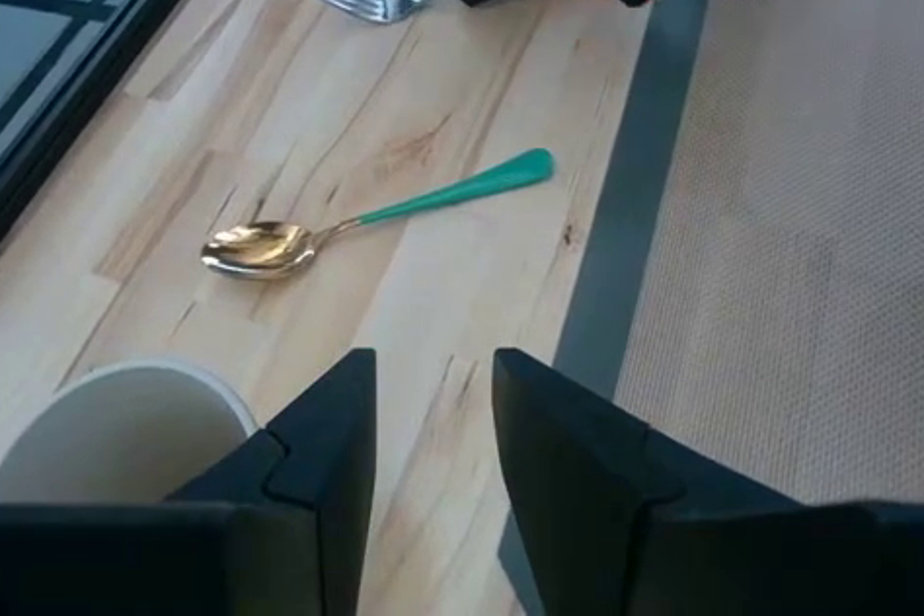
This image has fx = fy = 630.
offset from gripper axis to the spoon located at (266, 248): 6.7 centimetres left and 4.0 centimetres down
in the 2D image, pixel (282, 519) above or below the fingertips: below
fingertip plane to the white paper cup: 6.2 centimetres
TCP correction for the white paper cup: 7.8 centimetres left and 4.9 centimetres down
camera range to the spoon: 31.0 centimetres
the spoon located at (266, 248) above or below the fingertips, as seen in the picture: above
